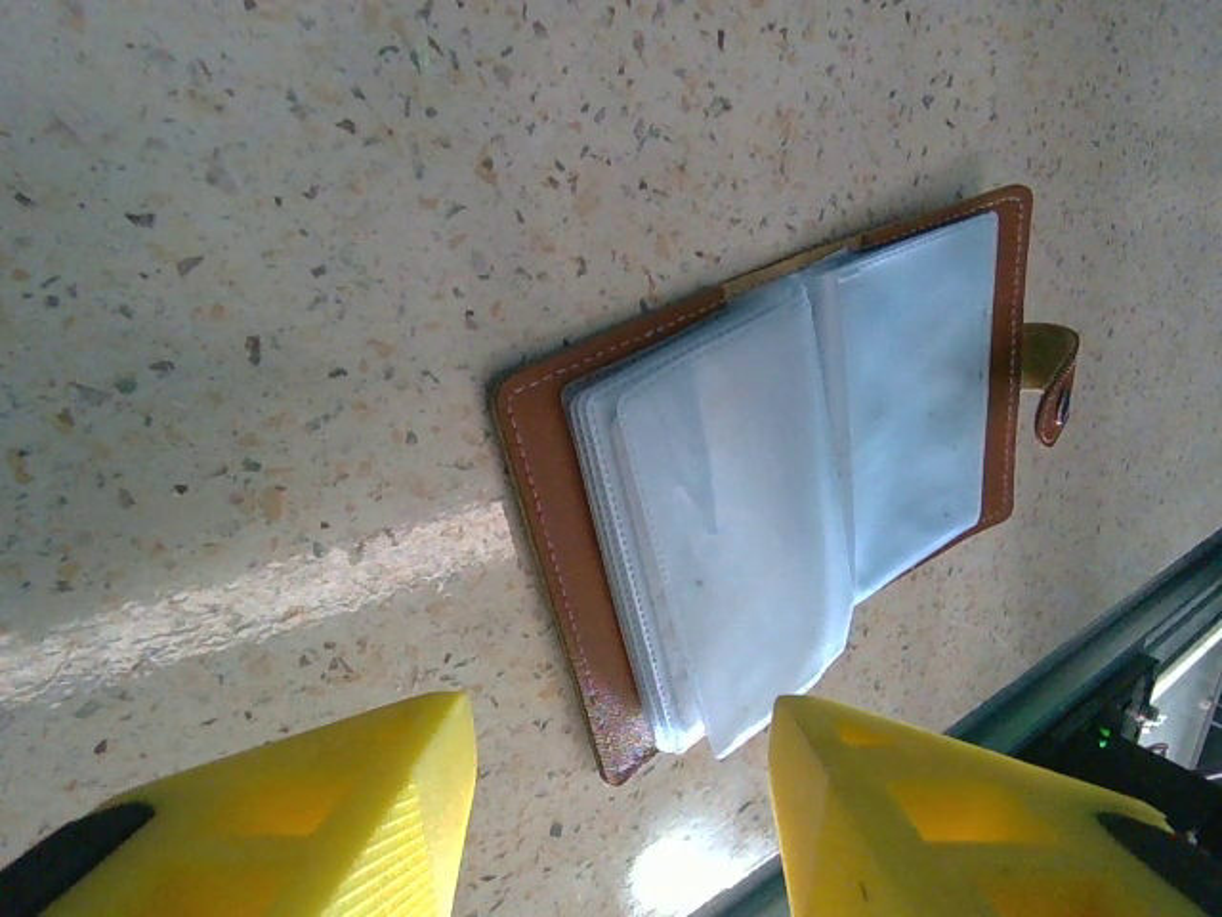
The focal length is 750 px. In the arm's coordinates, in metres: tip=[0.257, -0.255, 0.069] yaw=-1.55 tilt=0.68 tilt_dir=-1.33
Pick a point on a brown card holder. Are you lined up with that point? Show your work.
Brown card holder: at (527, 409)
Where the gripper would land if lowered vertically: (425, 562)
Gap right in the image ≈ 0.020 m
Gap up in the image ≈ 0.028 m
Image right, in the arm's axes = (cos(yaw), sin(yaw)) = (cos(-1.55), sin(-1.55)) = (0.021, -1.000)
Image up, in the arm's axes = (-sin(yaw), cos(yaw)) = (1.000, 0.021)
Move = gap right × image right + gap up × image up = 0.020 × (0.021, -1.000) + 0.028 × (1.000, 0.021) = (0.028, -0.019) m
New position = tip + move = (0.257, -0.255) + (0.028, -0.019) = (0.285, -0.274) m
Length of the move = √(0.028² + (-0.019)²) = 0.034 m
Lined up (within 0.02 m)? 0.034 ≥ 0.02, so no
